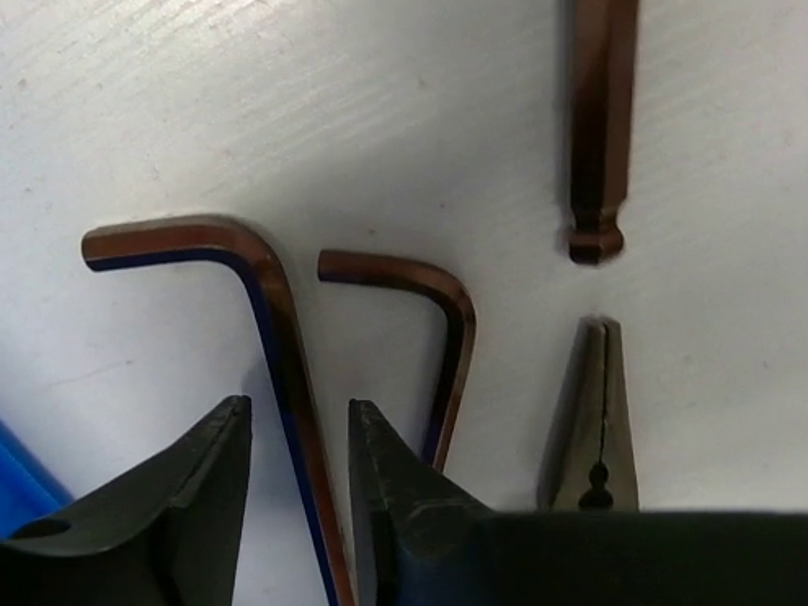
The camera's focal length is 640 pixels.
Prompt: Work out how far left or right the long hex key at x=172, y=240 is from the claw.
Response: 2.5 centimetres to the left

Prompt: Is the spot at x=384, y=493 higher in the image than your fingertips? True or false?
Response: False

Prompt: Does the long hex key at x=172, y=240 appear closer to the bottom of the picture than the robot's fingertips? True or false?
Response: False

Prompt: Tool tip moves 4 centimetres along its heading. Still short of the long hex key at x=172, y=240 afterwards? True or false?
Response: False

